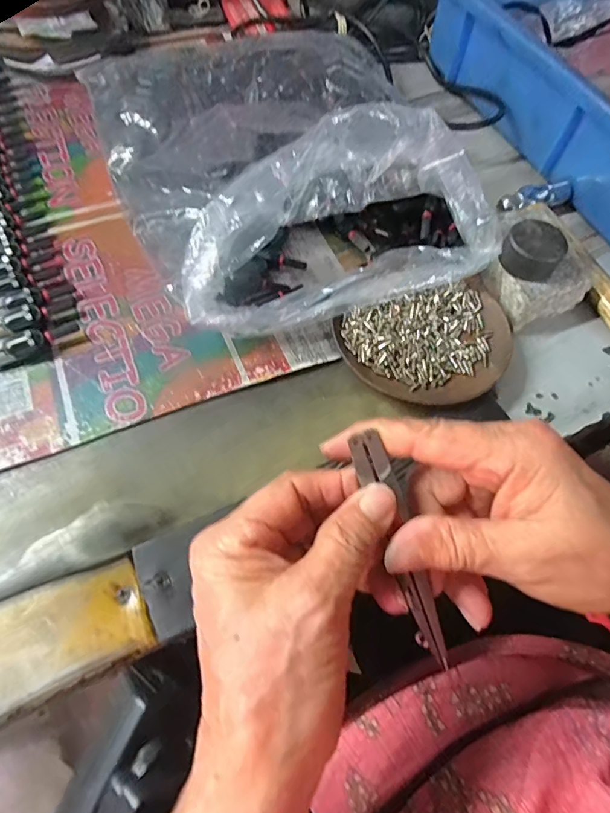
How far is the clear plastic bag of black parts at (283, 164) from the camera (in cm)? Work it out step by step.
Endpoints: (131, 227), (457, 135)
Physical size ≈ 25.1 cm
Size in the image = √((457 - 131)² + (227 - 135)²) = 339 px
Focal length ≈ 460 px
Depth = focal length · physical size / size in the image = 460 · 25.1 / 339 = 34.1 cm
